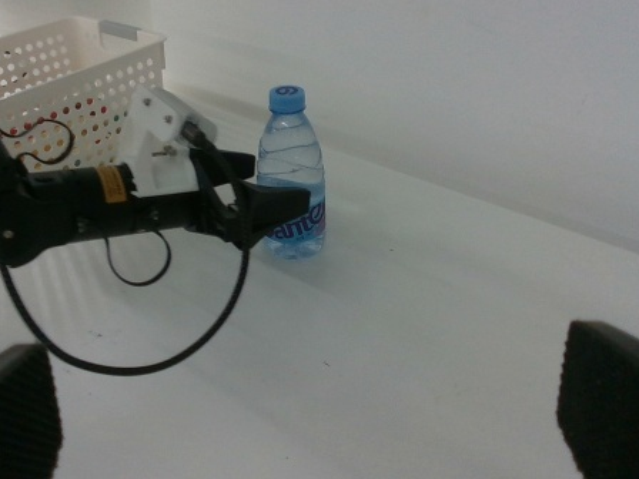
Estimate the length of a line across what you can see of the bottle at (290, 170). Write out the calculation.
Actual span ≈ 16.7 cm
Edge pixels: (290, 86), (290, 258)
Span in pixels = 258 − 86 = 172 px
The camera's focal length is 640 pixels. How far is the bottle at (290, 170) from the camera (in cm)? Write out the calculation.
Depth = focal length × actual span / span in pixels = 640 × 16.7 / 172 = 62.1 cm
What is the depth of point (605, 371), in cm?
10.6
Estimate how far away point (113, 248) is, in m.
0.656
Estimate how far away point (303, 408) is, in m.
0.479
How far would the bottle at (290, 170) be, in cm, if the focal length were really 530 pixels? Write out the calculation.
Depth = focal length × actual span / span in pixels = 530 × 16.7 / 172 = 51.5 cm
